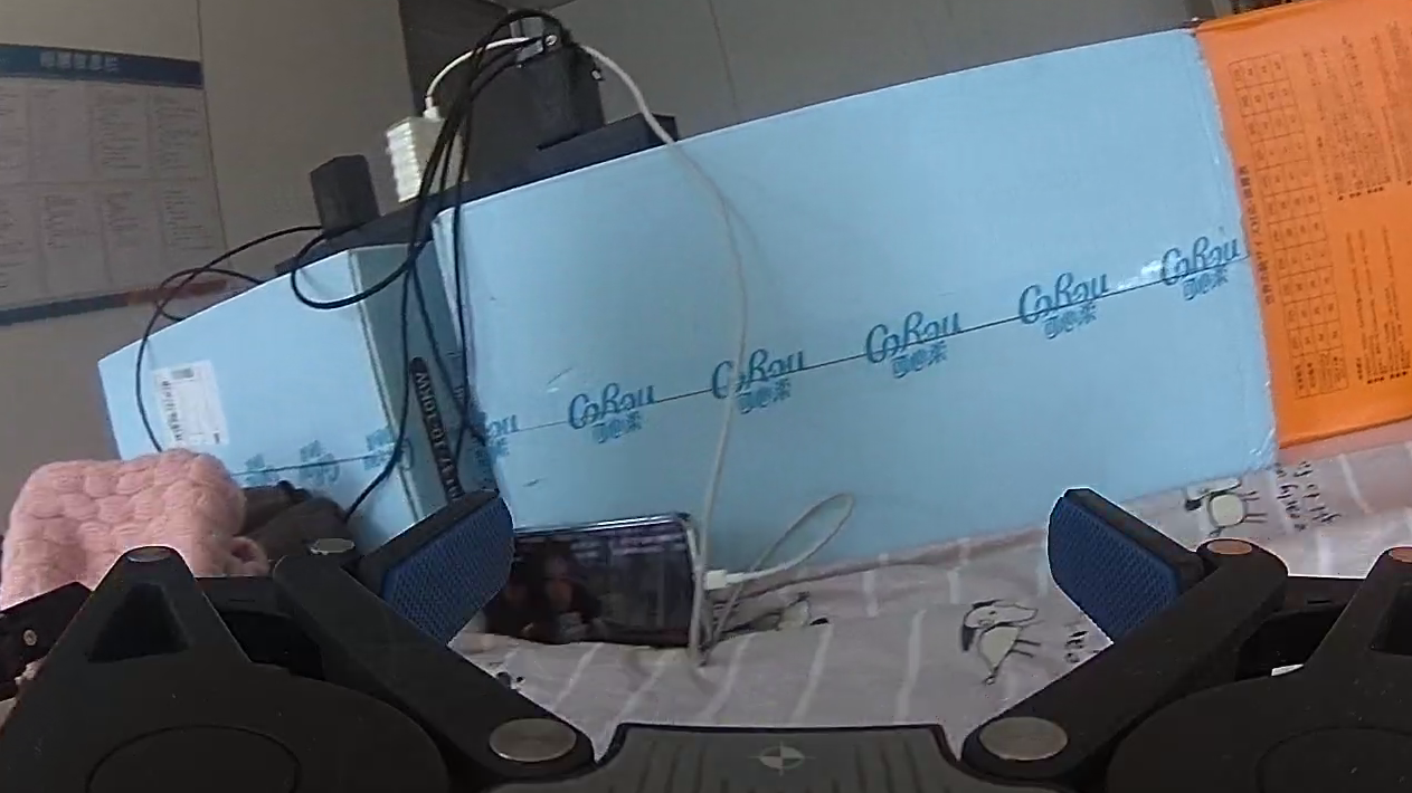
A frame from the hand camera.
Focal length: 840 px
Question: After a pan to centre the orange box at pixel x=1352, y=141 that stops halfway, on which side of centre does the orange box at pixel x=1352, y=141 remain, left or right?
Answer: right

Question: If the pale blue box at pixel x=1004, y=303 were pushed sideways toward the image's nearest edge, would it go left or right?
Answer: right

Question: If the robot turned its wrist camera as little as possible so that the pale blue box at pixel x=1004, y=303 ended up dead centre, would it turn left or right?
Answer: right

